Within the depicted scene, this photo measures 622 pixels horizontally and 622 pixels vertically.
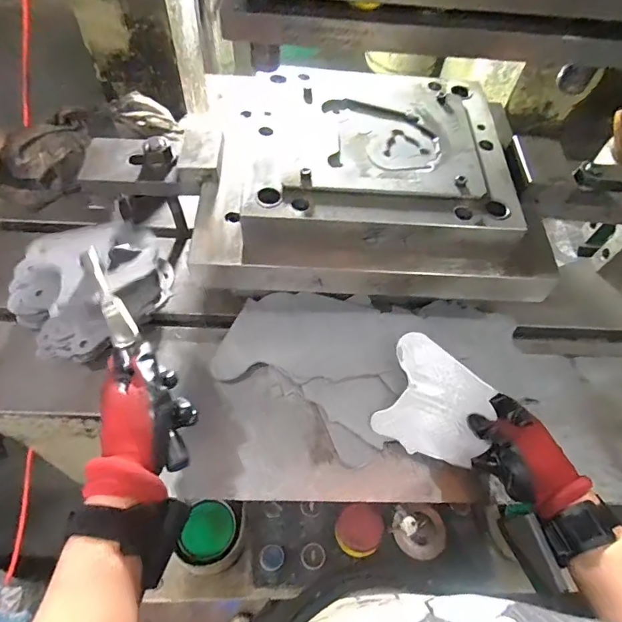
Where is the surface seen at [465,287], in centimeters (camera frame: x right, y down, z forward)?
(18.5, -2.8, 52.9)

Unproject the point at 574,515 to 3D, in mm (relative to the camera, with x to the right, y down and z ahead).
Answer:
(242, 187, 405)

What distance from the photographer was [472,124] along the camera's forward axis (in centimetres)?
58.3

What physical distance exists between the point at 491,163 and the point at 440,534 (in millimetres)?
478

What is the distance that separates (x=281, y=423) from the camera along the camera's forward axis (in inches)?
22.09

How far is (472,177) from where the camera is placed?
1.701 feet

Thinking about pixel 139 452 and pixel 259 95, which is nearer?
pixel 139 452

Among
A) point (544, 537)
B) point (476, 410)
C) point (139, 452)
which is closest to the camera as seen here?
point (139, 452)

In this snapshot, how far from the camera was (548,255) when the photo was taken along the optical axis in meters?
0.556

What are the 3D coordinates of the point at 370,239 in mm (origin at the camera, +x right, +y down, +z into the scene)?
(69, -83, 517)

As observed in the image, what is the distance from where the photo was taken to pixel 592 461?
1.845ft

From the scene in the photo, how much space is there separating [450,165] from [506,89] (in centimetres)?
48.0

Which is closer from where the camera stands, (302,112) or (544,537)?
(544,537)

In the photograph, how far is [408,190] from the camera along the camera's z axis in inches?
20.15

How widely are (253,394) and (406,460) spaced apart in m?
0.209

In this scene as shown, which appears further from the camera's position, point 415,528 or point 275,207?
point 415,528

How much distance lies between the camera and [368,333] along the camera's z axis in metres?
0.622

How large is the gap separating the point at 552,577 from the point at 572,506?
2.56 inches

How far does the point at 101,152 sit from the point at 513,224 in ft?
1.731

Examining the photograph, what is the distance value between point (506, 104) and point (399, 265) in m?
0.555

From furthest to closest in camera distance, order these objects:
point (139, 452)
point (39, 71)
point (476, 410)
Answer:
point (39, 71) → point (476, 410) → point (139, 452)

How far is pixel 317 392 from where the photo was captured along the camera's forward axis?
561 mm

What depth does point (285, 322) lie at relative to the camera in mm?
622
